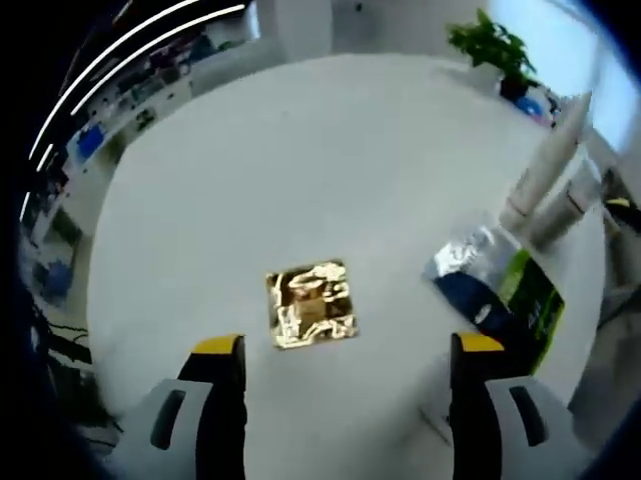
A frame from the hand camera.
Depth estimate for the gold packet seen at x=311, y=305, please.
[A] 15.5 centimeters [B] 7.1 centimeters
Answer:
[A]
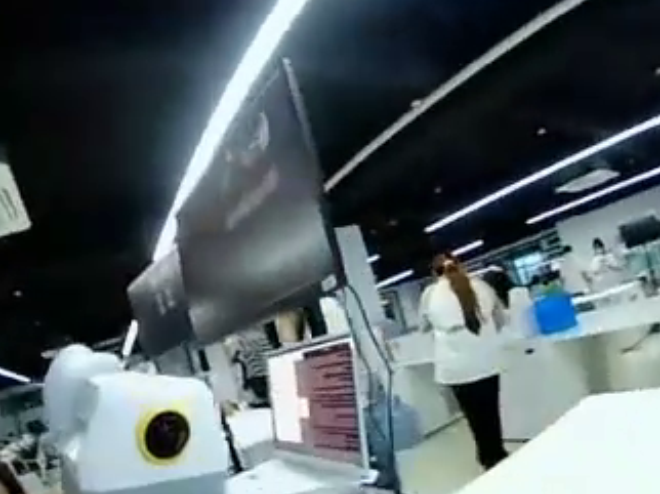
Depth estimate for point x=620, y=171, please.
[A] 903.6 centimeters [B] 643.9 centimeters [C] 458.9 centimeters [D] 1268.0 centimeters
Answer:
[C]
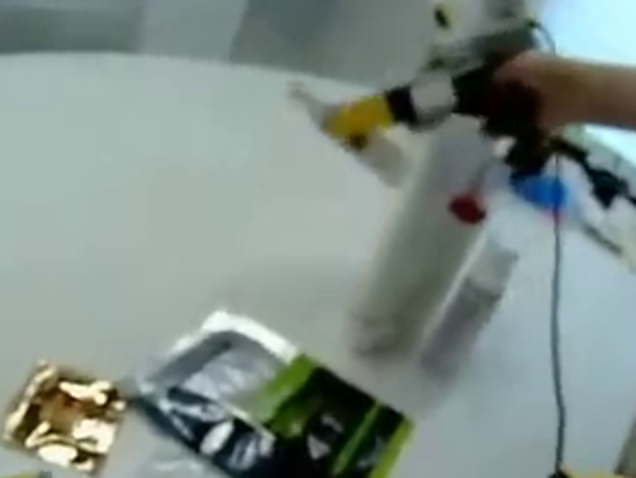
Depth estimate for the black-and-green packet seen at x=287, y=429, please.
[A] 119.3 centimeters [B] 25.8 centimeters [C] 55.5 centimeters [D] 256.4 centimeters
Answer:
[B]
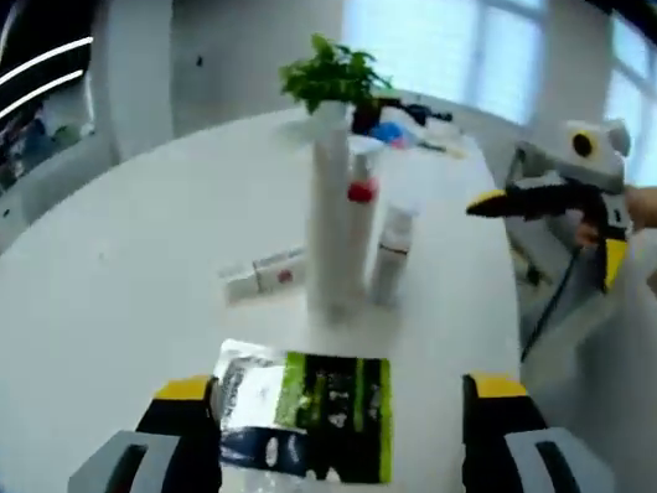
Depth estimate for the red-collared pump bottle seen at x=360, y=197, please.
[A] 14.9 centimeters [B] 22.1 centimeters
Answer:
[B]
